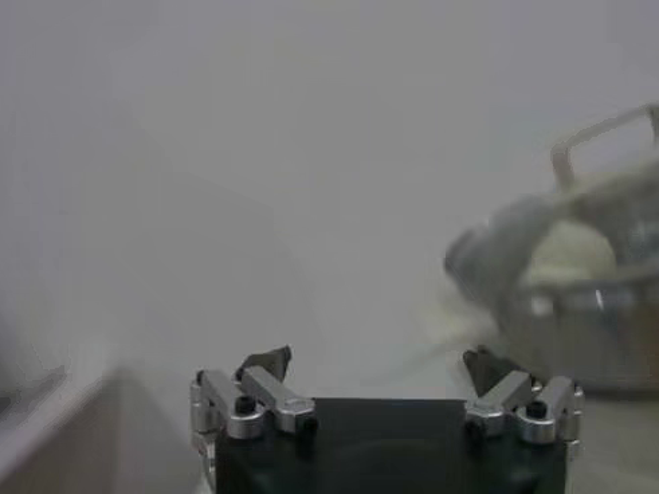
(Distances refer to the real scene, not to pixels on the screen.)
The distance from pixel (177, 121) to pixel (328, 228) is 22.0 cm.
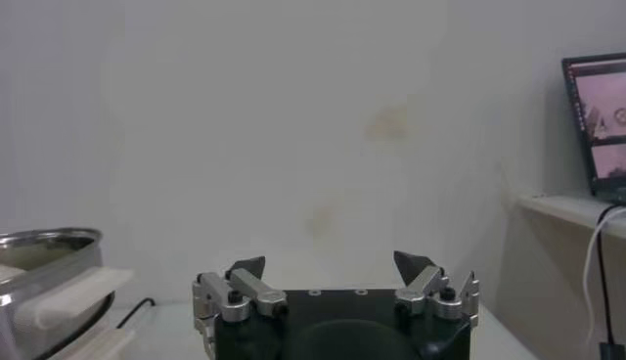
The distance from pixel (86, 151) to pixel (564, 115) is 93.2 cm.
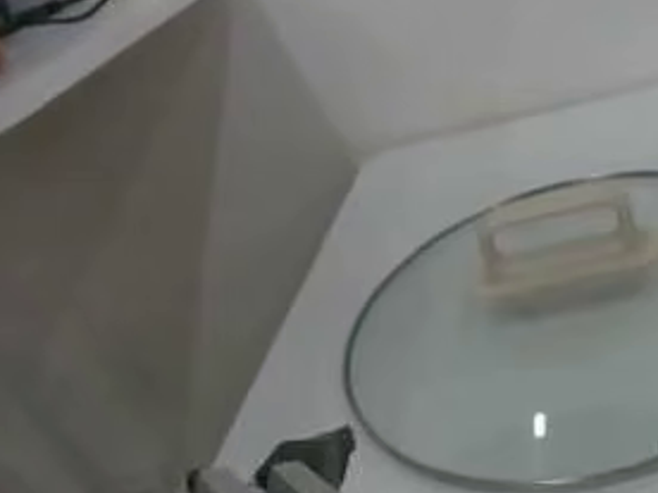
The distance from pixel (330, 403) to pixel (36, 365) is 70.6 cm.
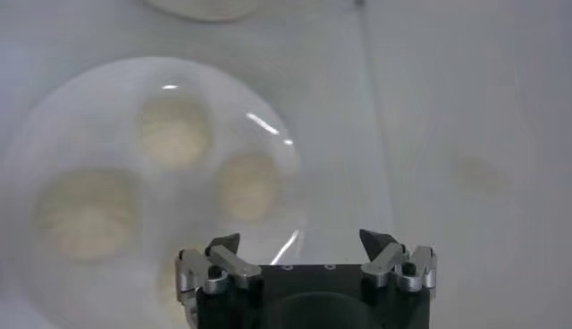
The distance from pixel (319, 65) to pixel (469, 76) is 22.0 cm.
